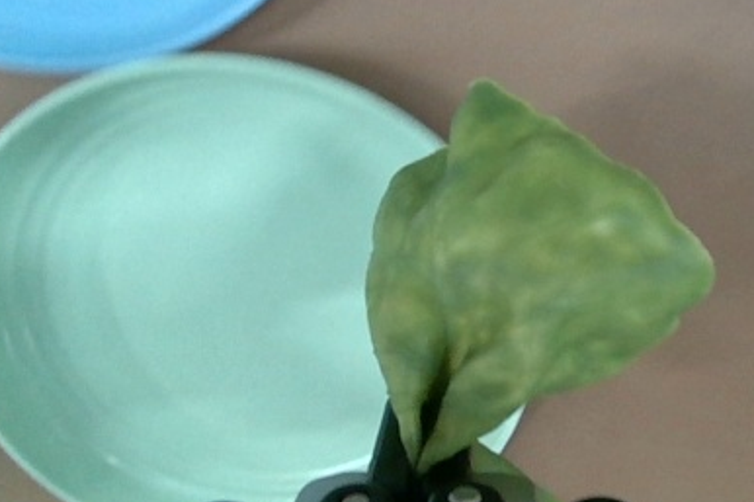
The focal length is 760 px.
Question: Across, is the green lettuce leaf @ (x=534, y=264) bigger than 6in? Write 1 for yes and 0 for no.
Answer: 0

Question: From the green lettuce leaf @ (x=534, y=264), how far is the pale mint green plate @ (x=155, y=243), in inches?
Answer: 6.9

Question: The green lettuce leaf @ (x=534, y=264) or the pale mint green plate: which one is farther away from the camera?
Answer: pale mint green plate

